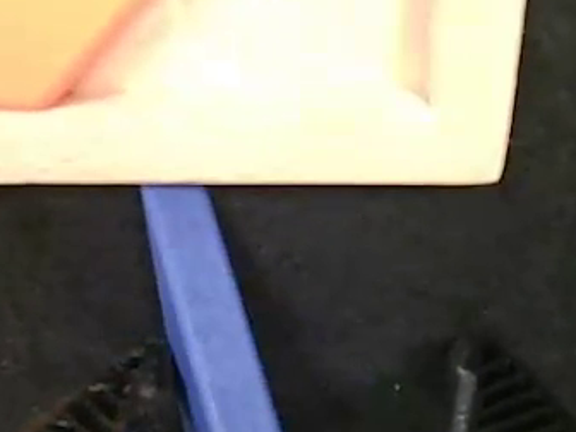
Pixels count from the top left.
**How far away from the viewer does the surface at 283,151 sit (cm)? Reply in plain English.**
The surface at 283,151 lies at roughly 10.1 cm from the camera.

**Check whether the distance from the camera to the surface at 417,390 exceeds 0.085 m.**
Yep.

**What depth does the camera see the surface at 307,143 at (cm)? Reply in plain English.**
Looking through the camera, the surface at 307,143 is about 10.1 cm away.

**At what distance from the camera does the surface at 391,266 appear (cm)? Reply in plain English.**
Looking through the camera, the surface at 391,266 is about 11.3 cm away.

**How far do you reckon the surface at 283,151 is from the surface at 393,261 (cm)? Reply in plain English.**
The real-world distance between the surface at 283,151 and the surface at 393,261 is approximately 2.4 cm.

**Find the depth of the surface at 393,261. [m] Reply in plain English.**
In camera coordinates, the surface at 393,261 has a depth of 0.112 m.

